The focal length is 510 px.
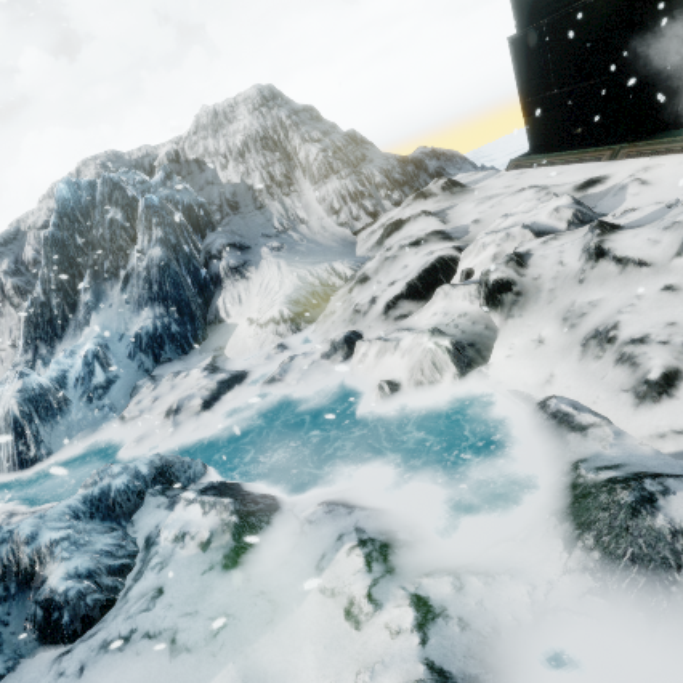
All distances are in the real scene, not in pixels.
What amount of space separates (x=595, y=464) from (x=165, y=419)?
7111 millimetres

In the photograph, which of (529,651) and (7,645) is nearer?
(529,651)

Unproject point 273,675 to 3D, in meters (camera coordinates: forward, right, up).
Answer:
(3.84, -0.54, -2.63)

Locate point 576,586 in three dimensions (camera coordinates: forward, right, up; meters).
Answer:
(3.82, 1.72, -1.82)

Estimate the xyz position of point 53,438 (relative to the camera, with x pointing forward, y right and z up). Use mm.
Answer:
(9943, -5879, -1985)

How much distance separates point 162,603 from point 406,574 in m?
2.44

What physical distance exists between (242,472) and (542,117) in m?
11.4

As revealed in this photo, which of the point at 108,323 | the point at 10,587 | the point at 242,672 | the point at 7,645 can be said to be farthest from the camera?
the point at 108,323

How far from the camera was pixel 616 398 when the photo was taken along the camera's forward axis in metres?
5.28

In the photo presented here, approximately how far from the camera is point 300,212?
15468mm

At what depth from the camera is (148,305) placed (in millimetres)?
13212

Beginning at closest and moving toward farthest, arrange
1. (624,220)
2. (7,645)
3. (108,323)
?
(7,645)
(624,220)
(108,323)

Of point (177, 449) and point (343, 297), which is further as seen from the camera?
point (343, 297)

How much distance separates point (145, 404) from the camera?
33.3 feet

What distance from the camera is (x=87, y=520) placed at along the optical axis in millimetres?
6076

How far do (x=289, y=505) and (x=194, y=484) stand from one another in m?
1.75

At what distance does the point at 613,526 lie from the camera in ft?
12.8

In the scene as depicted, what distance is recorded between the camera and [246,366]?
10.5 meters

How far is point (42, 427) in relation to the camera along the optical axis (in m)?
9.96

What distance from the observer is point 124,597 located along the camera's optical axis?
5.07m

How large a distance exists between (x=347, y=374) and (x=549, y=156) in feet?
25.9

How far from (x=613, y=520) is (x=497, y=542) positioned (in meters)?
0.96
